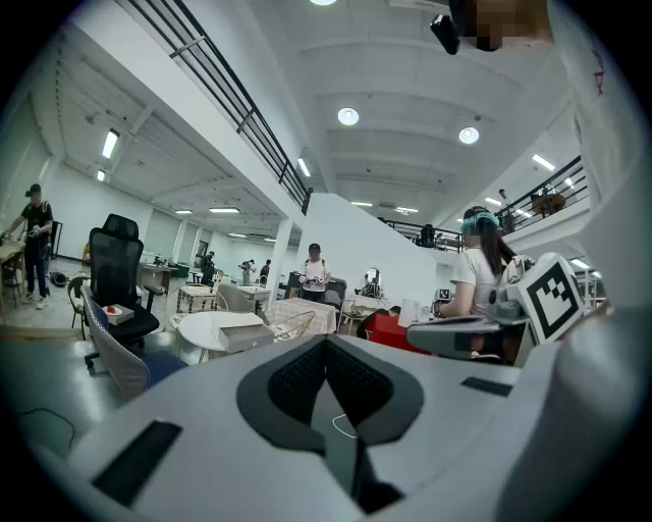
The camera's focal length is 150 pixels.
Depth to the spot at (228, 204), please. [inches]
about 158.2in
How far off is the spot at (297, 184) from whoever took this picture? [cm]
about 427.8cm
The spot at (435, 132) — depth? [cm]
about 325.6cm
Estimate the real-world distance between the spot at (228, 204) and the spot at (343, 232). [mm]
about 3533mm
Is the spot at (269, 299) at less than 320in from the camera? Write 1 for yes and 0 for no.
1
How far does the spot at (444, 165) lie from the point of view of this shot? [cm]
about 448.2cm
